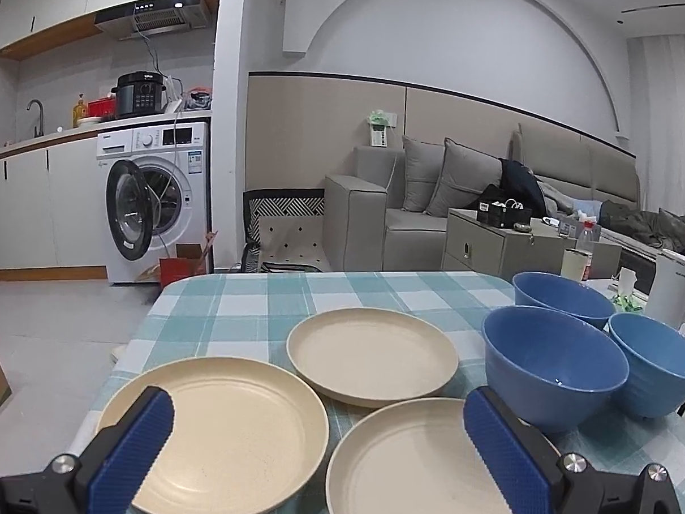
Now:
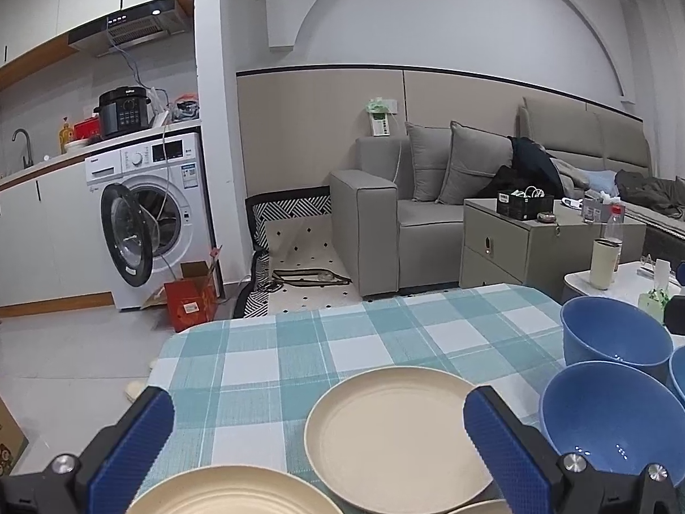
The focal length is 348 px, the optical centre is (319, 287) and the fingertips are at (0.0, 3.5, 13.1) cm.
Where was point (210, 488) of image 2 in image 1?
[201, 377]
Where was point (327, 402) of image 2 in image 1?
[308, 326]
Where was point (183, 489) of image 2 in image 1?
[177, 375]
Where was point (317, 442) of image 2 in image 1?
[296, 352]
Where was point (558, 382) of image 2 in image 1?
[500, 320]
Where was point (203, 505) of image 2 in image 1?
[194, 390]
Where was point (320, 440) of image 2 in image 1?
[300, 353]
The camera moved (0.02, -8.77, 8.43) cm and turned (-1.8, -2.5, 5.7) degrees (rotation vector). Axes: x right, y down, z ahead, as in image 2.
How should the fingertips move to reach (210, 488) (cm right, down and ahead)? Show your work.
In image 1: (201, 377)
Lens distortion: too large to triangulate
Estimated depth ≈ 26.3 cm
Right of the camera ≈ -9.8 cm
Down from the camera ≈ 18.1 cm
Offset = (right, down, depth) - fingertips = (-9.8, 18.1, 26.3) - (0.0, 3.5, 13.1) = (-9.8, 14.6, 13.2) cm
Would closing now pinch that exact spot? no
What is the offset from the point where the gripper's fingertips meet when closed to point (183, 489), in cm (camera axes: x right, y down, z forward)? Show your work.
In image 1: (177, 375)
Lens distortion: too large to triangulate
Estimated depth ≈ 25.5 cm
Right of the camera ≈ -12.1 cm
Down from the camera ≈ 18.0 cm
Offset = (right, down, depth) - fingertips = (-12.1, 18.0, 25.5) - (0.0, 3.5, 13.1) = (-12.1, 14.5, 12.4) cm
Would closing now pinch that exact spot? no
